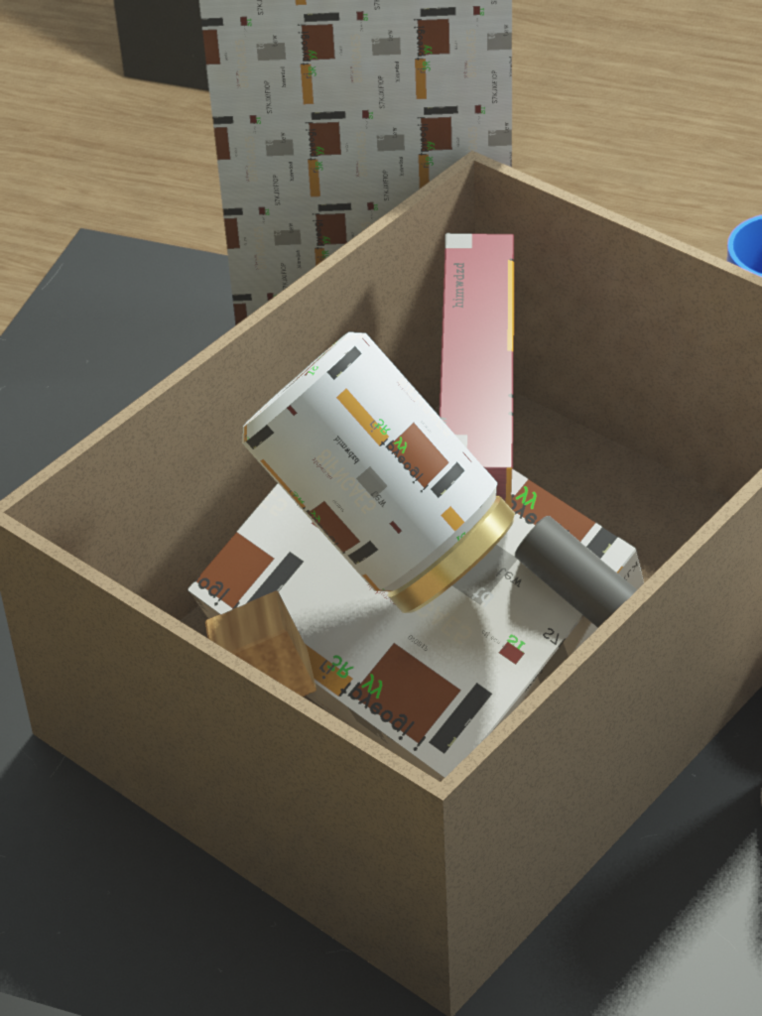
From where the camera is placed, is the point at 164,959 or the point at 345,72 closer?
the point at 164,959

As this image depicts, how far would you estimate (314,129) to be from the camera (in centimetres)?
134.1

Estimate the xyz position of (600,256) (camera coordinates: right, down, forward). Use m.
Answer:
(0.129, -0.148, 1.319)

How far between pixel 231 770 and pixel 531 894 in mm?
162

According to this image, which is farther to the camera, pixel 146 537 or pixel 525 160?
pixel 525 160

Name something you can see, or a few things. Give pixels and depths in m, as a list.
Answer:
- jar (379, 473): 1.099 m
- box (479, 350): 1.231 m

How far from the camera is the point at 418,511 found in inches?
43.37

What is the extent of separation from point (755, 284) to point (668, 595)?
23.8cm

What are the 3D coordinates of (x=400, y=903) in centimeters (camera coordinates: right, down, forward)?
(0.9, 19.0, 107.5)

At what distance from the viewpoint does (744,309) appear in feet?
4.149

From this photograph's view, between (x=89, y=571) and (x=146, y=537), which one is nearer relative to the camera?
(x=89, y=571)

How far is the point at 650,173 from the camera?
2950 millimetres

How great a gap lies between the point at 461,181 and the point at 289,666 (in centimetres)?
35.3

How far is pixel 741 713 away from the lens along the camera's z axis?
1244mm

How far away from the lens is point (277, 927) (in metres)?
1.153

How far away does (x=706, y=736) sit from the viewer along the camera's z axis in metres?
1.223

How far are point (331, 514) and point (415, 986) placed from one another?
0.238m

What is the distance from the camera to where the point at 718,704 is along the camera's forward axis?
121.7 centimetres
